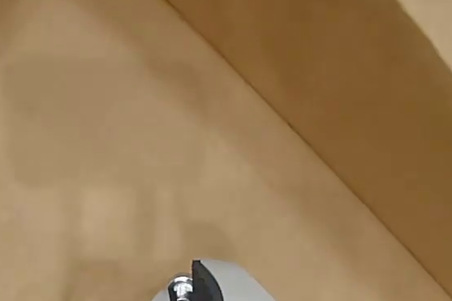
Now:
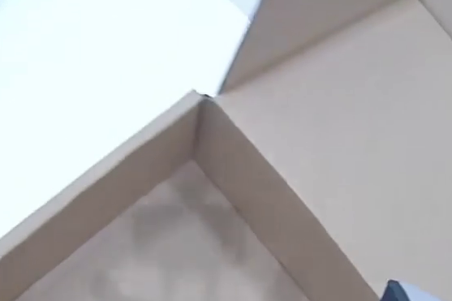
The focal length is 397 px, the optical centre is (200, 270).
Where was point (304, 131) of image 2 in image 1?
out of view
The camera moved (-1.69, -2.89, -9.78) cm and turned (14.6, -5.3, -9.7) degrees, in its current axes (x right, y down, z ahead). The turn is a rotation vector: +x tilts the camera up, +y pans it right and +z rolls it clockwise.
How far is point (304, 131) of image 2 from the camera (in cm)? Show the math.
Same point in image 1: out of view, so can't triangulate
Depth by eye ~ 19.7 cm
